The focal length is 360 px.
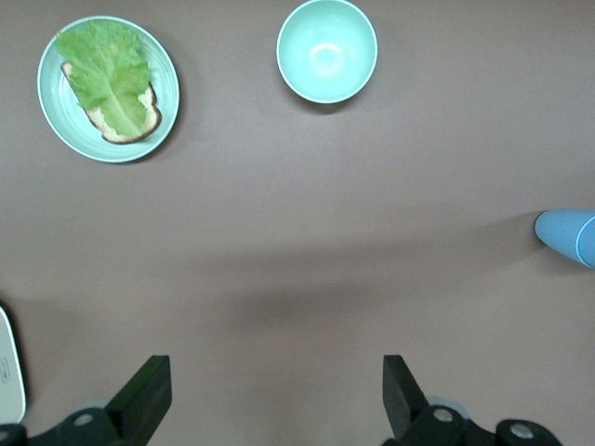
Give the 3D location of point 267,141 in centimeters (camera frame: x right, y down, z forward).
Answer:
(-5.1, -13.0, 55.0)

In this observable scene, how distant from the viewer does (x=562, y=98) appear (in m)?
0.547

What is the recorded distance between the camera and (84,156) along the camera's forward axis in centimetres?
55.0

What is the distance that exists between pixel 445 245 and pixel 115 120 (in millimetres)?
532

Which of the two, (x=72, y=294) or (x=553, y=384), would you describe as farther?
(x=553, y=384)

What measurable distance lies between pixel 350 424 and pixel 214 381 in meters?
0.250

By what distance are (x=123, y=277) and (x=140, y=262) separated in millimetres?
39

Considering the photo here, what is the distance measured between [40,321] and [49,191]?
0.713ft

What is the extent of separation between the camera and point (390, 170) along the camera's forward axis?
0.560 metres

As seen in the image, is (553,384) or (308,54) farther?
(553,384)

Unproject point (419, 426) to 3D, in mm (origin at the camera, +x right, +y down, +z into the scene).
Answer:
(33, 56, 100)

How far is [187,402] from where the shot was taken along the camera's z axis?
0.615m

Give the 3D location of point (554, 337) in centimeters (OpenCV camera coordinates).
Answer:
(43.3, 18.9, 60.8)

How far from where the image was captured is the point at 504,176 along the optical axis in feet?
1.851

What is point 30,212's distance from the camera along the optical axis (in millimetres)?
561

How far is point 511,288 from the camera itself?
59.3 centimetres

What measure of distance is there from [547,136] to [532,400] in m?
0.452

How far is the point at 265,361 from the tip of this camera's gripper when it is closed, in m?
0.474

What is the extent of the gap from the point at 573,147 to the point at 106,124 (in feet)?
2.316

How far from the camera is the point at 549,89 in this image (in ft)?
1.786

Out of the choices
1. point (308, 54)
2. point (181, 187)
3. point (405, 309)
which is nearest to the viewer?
point (308, 54)

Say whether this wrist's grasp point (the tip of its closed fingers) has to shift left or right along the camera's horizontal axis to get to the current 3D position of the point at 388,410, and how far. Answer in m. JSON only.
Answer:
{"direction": "right", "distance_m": 0.045}

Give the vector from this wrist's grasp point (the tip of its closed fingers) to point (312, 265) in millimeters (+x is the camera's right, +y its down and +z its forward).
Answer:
(30, -1, 417)

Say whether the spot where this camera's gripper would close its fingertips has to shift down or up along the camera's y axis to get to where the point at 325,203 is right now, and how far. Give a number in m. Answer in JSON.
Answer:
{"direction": "up", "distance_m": 0.100}

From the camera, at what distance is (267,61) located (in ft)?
1.746

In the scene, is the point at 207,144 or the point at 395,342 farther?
the point at 395,342

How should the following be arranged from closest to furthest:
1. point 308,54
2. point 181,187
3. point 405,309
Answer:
point 308,54 → point 181,187 → point 405,309
